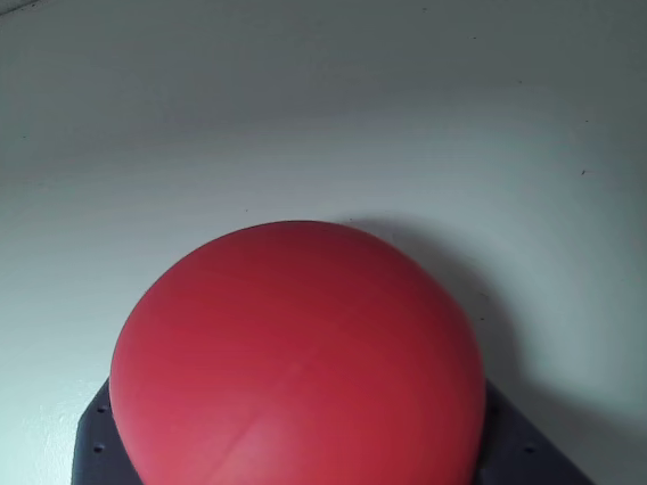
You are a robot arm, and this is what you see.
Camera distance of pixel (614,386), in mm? 129 millimeters.
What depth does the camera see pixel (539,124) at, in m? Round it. 0.15 meters.
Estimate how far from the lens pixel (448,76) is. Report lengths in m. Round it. 0.16 meters.
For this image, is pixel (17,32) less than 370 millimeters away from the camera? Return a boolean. True
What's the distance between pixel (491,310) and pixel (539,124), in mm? 51 millimeters.
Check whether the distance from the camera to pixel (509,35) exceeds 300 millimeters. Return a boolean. False
